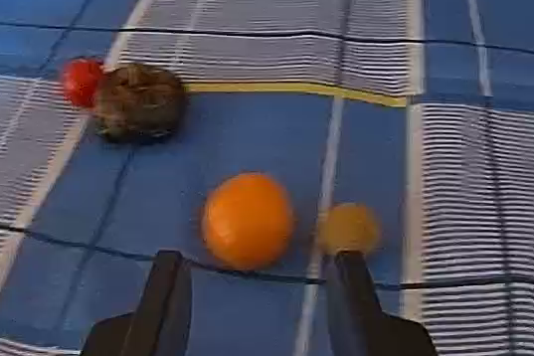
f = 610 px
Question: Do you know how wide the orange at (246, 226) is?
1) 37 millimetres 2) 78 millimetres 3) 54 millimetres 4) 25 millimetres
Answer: 1)

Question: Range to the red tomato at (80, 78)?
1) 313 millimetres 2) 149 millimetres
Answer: 1)

